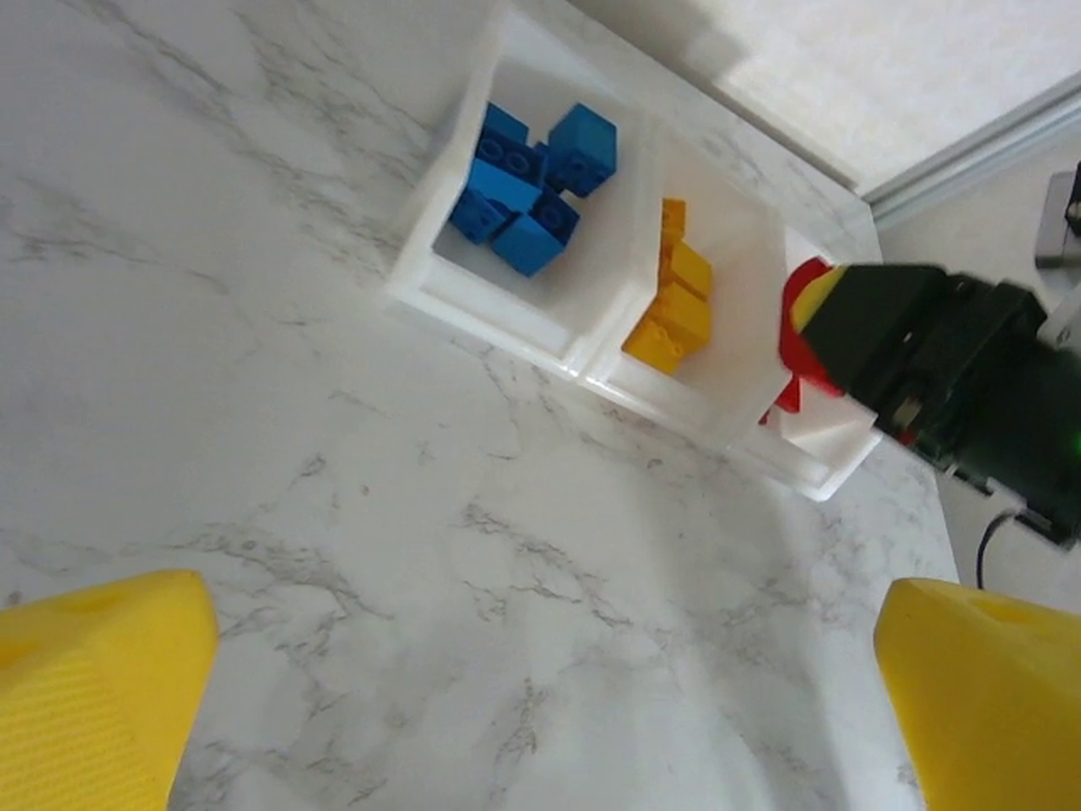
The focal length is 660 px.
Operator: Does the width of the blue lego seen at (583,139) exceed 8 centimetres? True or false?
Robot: False
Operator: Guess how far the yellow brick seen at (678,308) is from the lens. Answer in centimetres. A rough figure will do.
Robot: The yellow brick seen at (678,308) sits about 45 centimetres away.
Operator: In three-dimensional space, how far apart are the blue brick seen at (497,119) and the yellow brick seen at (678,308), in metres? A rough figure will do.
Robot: approx 0.17 metres
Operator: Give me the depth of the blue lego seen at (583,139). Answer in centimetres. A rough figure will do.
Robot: That's 39 centimetres.
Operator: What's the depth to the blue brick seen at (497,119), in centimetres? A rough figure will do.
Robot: About 40 centimetres from the camera.
